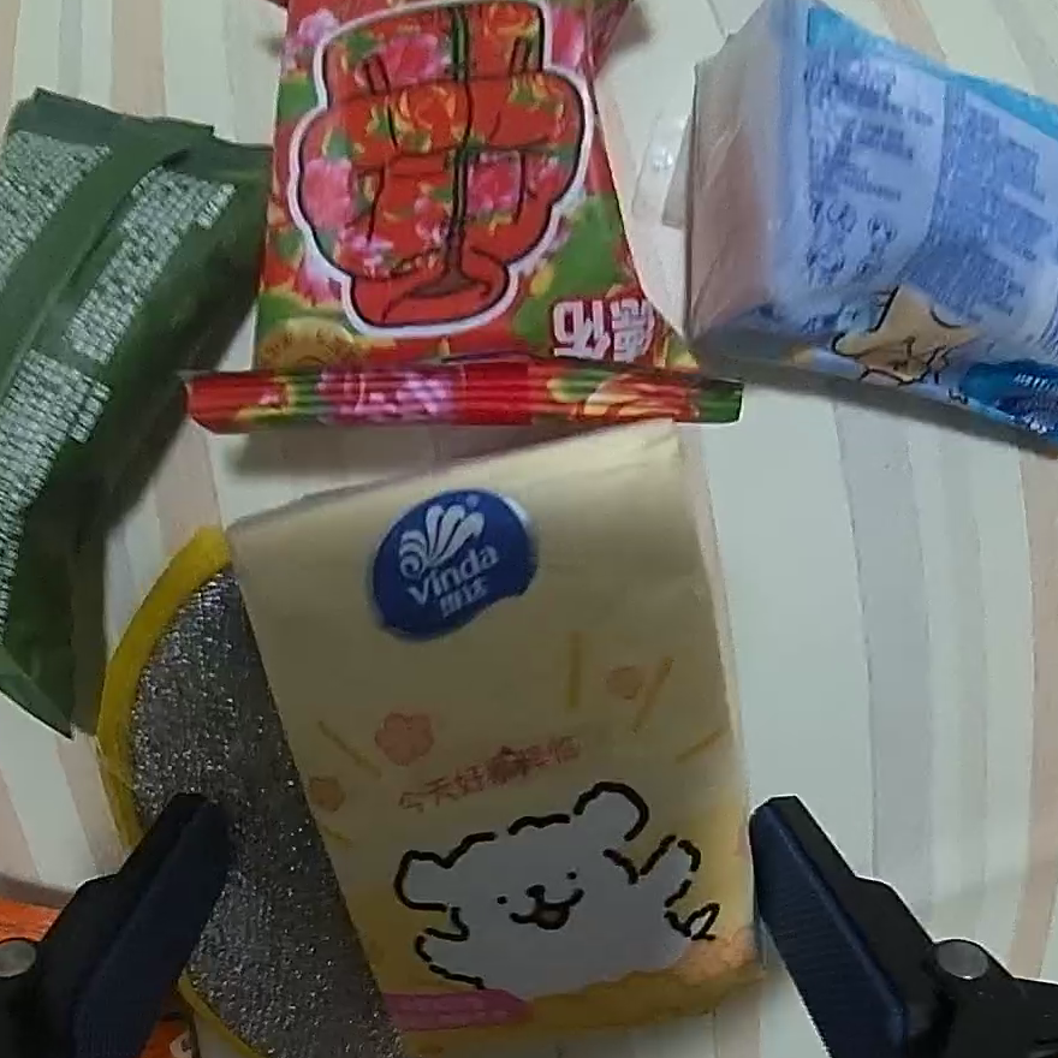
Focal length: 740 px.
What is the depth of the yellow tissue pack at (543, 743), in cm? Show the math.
True span: about 5.9 cm
Edge pixels: (308, 795), (731, 703)
Span in pixels = sqrt((731 - 308)^2 + (795 - 703)^2) = 433 px
Depth = focal length * true span / span in pixels = 740 * 5.9 / 433 = 10.1 cm
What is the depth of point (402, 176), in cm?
9.8
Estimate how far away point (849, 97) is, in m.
0.08
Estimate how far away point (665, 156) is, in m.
0.12
